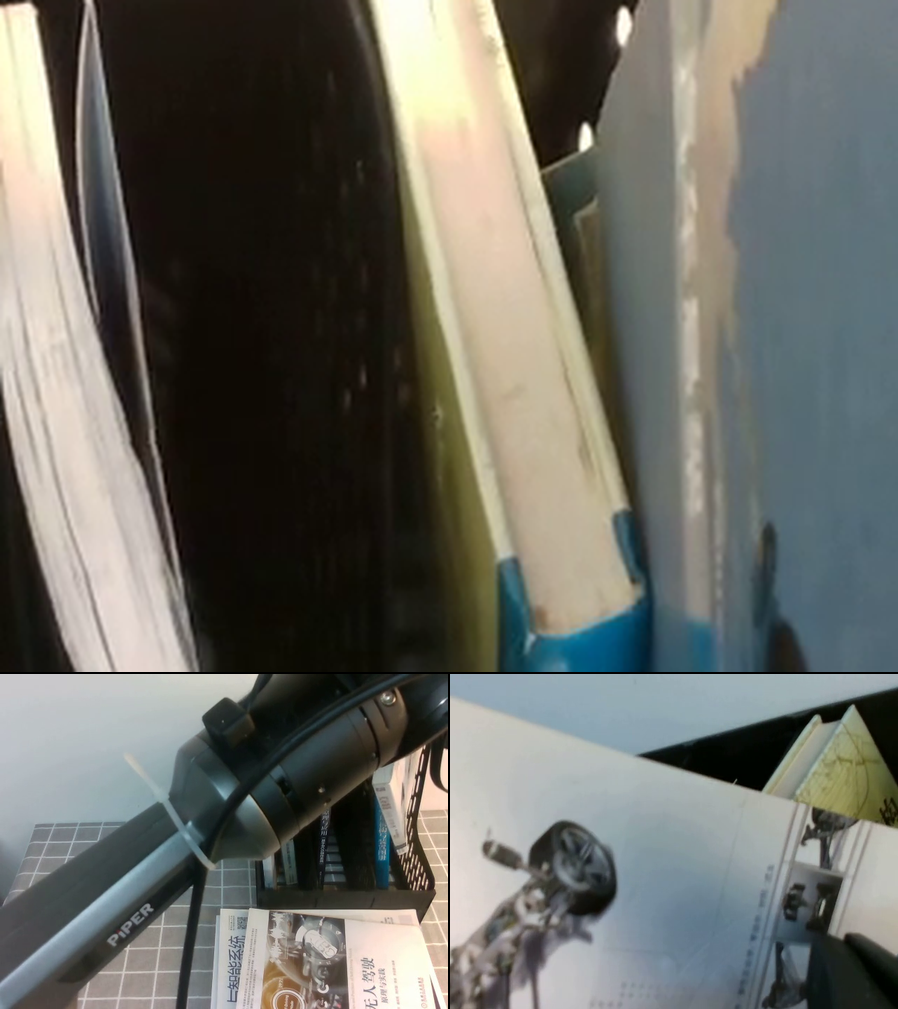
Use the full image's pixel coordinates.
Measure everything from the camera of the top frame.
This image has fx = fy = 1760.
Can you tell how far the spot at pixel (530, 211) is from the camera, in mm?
323 millimeters.
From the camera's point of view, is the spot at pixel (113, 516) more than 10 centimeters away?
Yes
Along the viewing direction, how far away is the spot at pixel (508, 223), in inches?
It's 12.6 inches away.
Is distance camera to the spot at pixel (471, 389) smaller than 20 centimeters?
No
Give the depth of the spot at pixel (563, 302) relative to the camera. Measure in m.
The spot at pixel (563, 302) sits about 0.313 meters away.
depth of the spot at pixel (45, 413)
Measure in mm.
That's 291 millimeters.
